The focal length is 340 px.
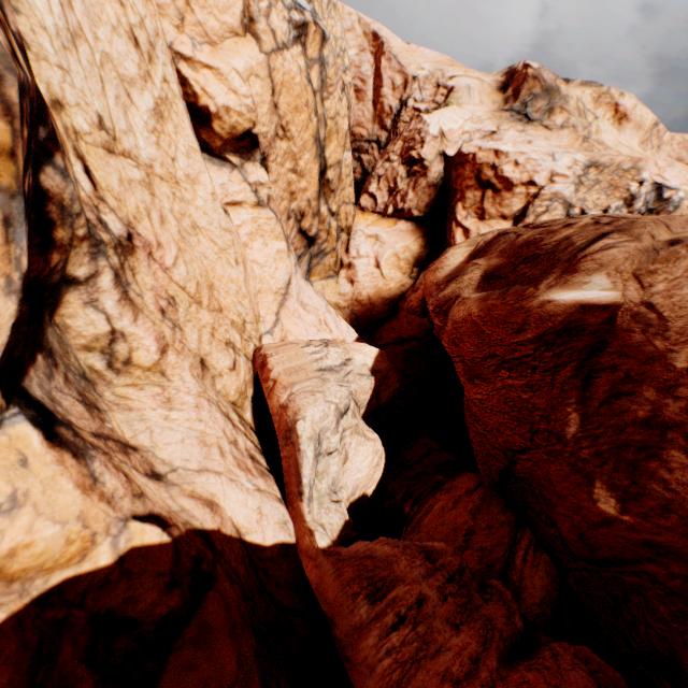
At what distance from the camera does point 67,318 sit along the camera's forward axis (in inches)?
326

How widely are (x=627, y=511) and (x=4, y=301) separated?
46.2 ft

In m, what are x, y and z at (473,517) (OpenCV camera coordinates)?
(5.61, 7.52, 14.90)

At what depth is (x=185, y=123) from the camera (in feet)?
46.7

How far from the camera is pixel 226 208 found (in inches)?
701

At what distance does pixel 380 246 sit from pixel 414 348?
9.91m

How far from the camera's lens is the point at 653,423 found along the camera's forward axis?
853cm

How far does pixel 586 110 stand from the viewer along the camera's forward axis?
109 feet

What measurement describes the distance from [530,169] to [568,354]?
878 inches

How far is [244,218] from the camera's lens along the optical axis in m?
18.3

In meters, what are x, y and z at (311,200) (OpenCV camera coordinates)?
(-2.42, -10.57, 25.34)

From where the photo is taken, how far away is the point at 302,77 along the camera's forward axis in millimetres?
20469

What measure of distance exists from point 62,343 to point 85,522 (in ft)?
14.2

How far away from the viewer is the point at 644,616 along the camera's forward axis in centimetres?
929

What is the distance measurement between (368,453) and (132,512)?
9018 mm

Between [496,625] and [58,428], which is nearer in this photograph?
[58,428]

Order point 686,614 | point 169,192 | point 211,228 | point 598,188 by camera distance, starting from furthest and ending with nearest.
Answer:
point 598,188 > point 211,228 > point 169,192 > point 686,614

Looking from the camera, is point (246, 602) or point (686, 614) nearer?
point (246, 602)

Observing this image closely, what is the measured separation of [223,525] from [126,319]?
5896 millimetres

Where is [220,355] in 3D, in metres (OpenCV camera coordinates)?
(-4.60, 0.42, 12.85)

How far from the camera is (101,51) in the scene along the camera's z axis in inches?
386

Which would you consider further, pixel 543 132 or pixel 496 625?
pixel 543 132

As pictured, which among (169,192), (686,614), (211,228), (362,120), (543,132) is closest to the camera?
(686,614)
